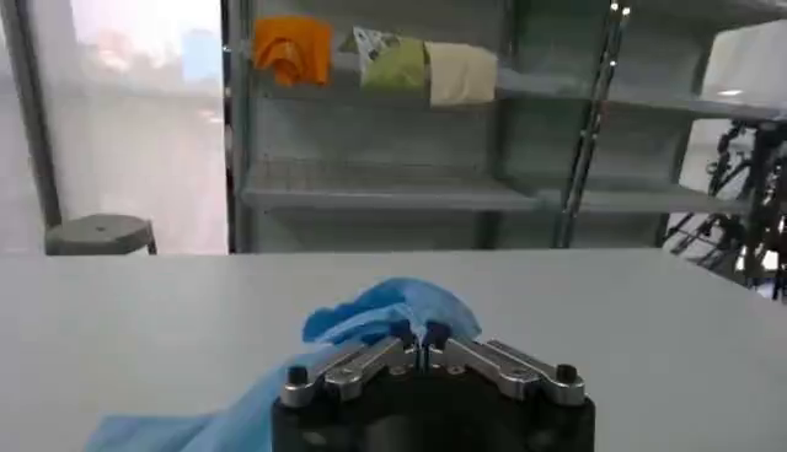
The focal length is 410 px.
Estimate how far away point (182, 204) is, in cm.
156.5
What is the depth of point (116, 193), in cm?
150.8
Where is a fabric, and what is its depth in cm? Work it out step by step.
Position in the image: (290, 49)
Edge pixels: (252, 51), (330, 51)
Size in the image = 330 - 252 = 78 px
Real size ≈ 18.1 cm
Depth = focal length * real size / size in the image = 410 * 18.1 / 78 = 95.1 cm
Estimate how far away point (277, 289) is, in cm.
48.6
